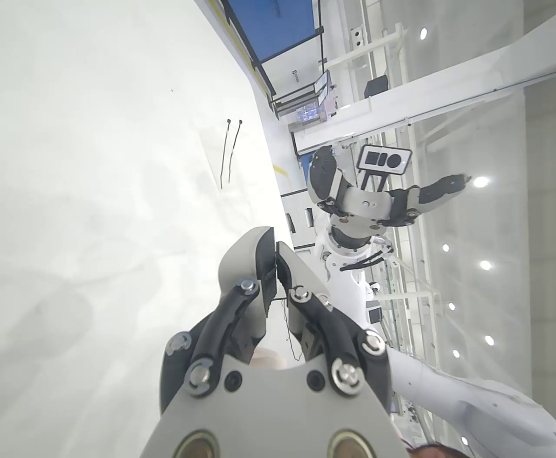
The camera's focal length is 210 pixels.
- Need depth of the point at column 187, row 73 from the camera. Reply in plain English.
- The point at column 187, row 73 lies at roughly 28.6 cm from the camera.
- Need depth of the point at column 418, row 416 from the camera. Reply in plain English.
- The point at column 418, row 416 lies at roughly 385.6 cm from the camera.
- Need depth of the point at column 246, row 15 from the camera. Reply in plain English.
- The point at column 246, row 15 lies at roughly 195.8 cm from the camera.
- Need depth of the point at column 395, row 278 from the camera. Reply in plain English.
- The point at column 395, row 278 lies at roughly 528.7 cm from the camera.
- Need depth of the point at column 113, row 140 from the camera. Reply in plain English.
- The point at column 113, row 140 lies at roughly 16.2 cm from the camera.
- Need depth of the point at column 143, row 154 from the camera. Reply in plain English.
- The point at column 143, row 154 lies at roughly 18.8 cm from the camera.
